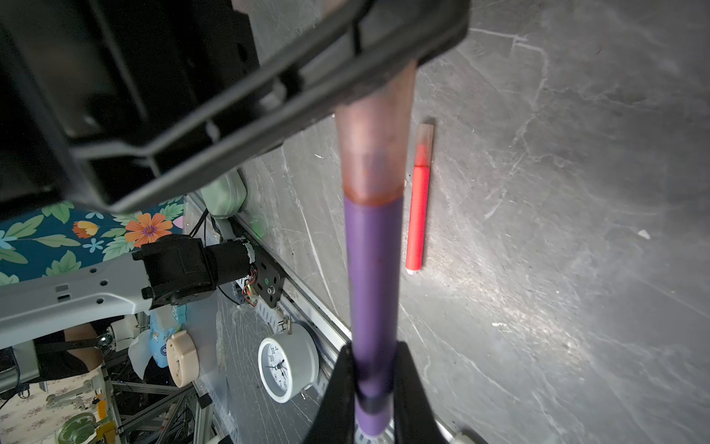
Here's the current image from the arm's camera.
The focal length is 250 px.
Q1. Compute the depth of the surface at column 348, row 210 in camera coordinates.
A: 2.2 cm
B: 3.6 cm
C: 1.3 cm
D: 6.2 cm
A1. D

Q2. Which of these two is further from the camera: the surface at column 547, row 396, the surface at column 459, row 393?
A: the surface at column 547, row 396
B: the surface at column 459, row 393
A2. B

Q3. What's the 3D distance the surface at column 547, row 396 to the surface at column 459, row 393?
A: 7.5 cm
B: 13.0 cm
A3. A

